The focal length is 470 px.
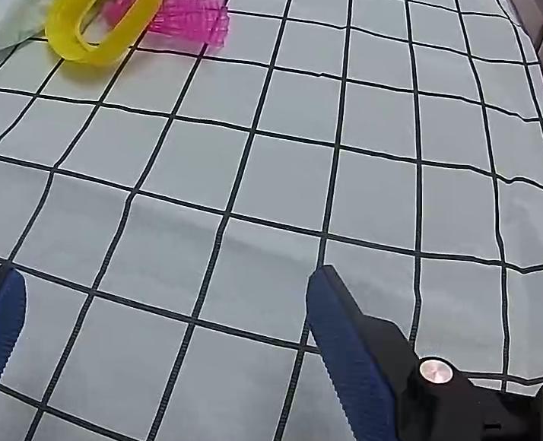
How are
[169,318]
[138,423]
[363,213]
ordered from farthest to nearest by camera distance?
1. [363,213]
2. [169,318]
3. [138,423]

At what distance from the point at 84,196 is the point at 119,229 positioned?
0.024 m

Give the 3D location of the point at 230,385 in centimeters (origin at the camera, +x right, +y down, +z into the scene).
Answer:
(-1.2, 5.5, 14.9)

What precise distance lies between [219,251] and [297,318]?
0.039 m

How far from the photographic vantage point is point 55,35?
22.8 centimetres

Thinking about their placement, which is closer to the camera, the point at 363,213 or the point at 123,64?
the point at 363,213

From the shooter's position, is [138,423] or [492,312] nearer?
[138,423]

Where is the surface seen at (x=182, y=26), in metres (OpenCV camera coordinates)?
(-0.045, -0.103, 0.230)

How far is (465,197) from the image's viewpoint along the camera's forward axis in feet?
0.642

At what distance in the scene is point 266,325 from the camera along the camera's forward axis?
0.162 metres

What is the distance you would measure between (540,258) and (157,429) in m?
0.163

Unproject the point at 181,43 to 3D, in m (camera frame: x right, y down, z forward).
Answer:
(-0.048, -0.098, 0.243)

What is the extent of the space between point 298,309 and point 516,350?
3.45 inches

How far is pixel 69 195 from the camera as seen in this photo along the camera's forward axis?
0.184 meters

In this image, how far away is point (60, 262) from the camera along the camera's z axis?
0.167 metres

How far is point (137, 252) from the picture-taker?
0.173 meters

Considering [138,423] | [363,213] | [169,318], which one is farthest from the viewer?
[363,213]

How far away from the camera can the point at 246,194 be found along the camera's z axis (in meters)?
0.190

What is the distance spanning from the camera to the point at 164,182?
0.626ft

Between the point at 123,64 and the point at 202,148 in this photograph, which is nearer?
the point at 202,148

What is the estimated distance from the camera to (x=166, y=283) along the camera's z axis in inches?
6.56

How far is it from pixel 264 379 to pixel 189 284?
0.044 metres

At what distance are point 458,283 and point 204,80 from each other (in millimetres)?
154
